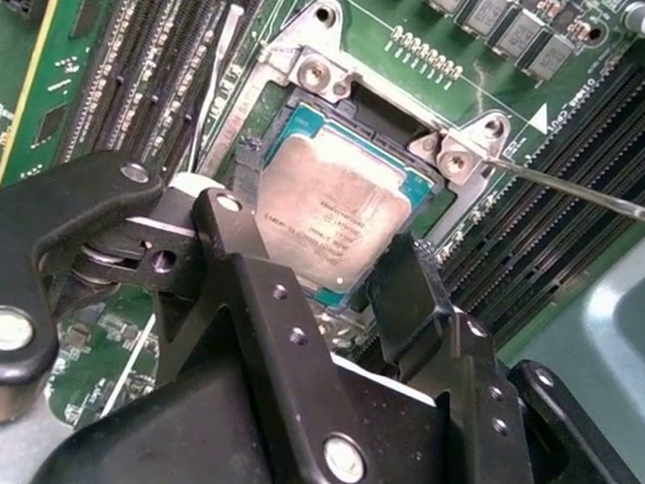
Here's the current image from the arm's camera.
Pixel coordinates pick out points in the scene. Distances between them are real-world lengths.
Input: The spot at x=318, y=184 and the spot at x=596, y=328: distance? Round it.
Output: 10 cm
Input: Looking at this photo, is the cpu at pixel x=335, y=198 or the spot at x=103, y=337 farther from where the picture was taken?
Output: the spot at x=103, y=337
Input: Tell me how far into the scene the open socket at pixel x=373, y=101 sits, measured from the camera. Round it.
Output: 14 cm
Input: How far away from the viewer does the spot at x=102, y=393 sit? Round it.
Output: 20 cm
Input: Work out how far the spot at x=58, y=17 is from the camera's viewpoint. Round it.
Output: 10 cm
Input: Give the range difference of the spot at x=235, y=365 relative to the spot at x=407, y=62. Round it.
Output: -6 cm
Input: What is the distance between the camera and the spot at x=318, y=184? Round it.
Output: 14 cm
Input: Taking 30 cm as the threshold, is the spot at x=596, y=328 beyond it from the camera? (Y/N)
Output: N
